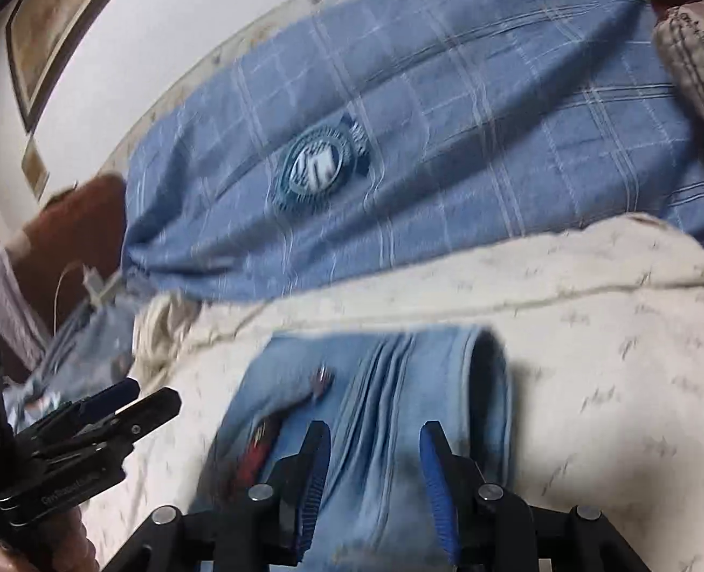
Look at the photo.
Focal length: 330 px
In three-dimensional space, how far apart are the spot at (208, 202) and the spot at (552, 281)? Use a full sentence.
The actual distance between the spot at (208, 202) and the spot at (552, 281) is close to 55.0 centimeters.

Judging from the image, how far is the spot at (311, 280) from the spot at (637, 294)? Use a full sentence.
The Euclidean distance from the spot at (311, 280) to the spot at (637, 294) measures 38.8 centimeters.

Looking at this photo, is the spot at (637, 294) or the spot at (559, 225) farther from where the picture was taken? Use a full sentence.
In terms of distance to the camera, between the spot at (637, 294) and the spot at (559, 225) the larger belongs to the spot at (559, 225).

camera to the spot at (552, 281) distance pls
Use a full sentence.
The photo places the spot at (552, 281) at a depth of 24.9 centimeters.

Please tell me the depth of the spot at (208, 202) as seen from the camera. Use a full sentence.
The depth of the spot at (208, 202) is 55.4 centimeters.

Are the camera and the spot at (537, 225) separated by more than 41 centimeters? Yes or no?
No

So which is further, the spot at (499, 235) or the spot at (311, 280)? Use a full sentence.
Between the spot at (499, 235) and the spot at (311, 280), the object deeper in the scene is the spot at (311, 280).

